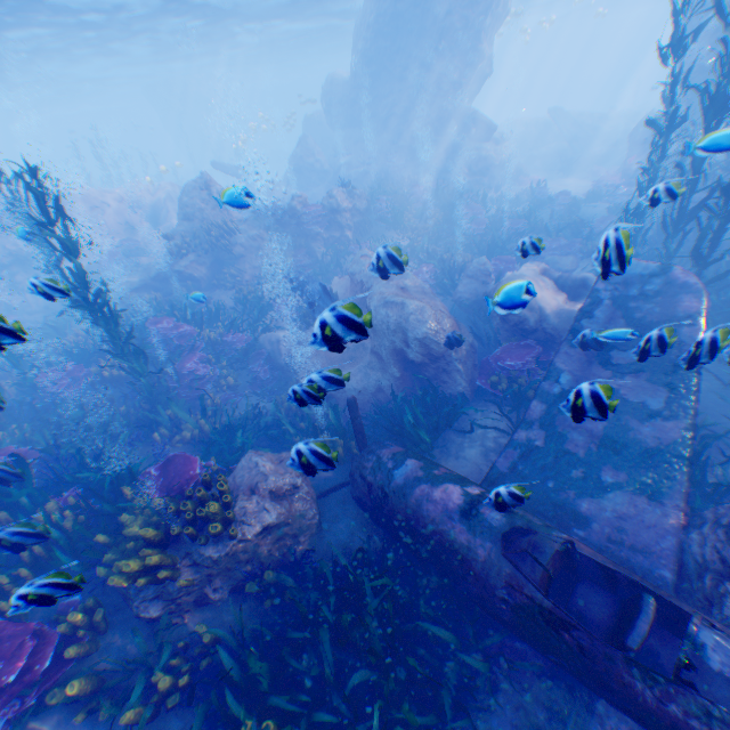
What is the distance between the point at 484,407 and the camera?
855 centimetres

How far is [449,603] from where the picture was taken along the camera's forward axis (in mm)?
5094

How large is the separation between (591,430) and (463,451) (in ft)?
7.69

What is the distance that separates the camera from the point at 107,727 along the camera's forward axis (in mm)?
4586

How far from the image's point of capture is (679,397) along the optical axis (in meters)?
5.89

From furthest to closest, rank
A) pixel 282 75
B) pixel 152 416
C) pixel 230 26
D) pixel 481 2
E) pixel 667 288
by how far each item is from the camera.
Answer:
pixel 282 75 → pixel 230 26 → pixel 481 2 → pixel 152 416 → pixel 667 288

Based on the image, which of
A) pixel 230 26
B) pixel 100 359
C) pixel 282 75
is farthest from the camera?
pixel 282 75

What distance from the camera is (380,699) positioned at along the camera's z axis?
4.20m

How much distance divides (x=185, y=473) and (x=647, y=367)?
829 cm

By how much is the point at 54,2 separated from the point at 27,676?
1144 inches

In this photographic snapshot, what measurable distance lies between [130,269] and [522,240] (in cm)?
1934

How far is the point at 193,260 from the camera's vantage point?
14.9m

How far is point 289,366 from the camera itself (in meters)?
11.7

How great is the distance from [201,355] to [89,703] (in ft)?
27.5

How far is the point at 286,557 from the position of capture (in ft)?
19.9

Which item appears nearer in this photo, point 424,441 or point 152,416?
point 424,441

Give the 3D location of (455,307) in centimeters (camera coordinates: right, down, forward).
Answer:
(325, -207, 1310)

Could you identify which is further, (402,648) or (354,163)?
(354,163)

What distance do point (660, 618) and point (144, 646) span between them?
6325mm

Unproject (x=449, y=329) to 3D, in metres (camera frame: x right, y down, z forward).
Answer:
(2.11, -0.89, 9.05)

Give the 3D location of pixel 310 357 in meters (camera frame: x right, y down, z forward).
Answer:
(-1.50, -0.21, 10.11)

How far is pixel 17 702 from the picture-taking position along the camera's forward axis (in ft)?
14.6

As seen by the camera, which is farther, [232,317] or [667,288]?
[232,317]
